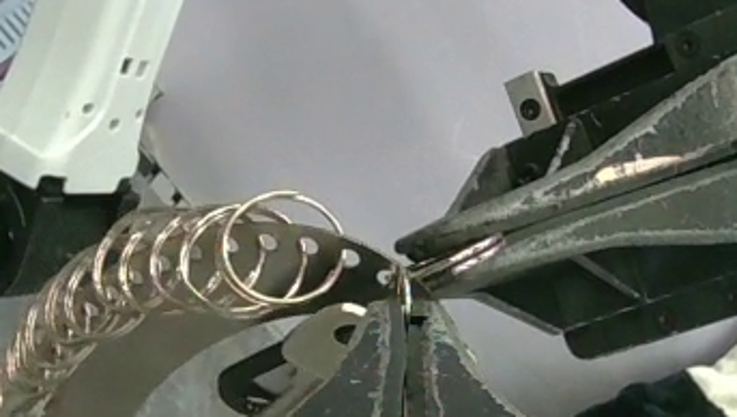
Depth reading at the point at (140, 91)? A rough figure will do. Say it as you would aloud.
four hundred fifty-four millimetres
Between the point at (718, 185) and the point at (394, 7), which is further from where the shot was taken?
the point at (394, 7)
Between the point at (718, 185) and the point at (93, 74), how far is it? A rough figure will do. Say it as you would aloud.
three hundred sixteen millimetres
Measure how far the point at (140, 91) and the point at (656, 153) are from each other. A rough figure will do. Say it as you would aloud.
three hundred seventeen millimetres
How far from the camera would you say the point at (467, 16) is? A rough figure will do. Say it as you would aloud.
seven hundred ten millimetres
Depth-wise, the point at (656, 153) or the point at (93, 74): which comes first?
the point at (656, 153)
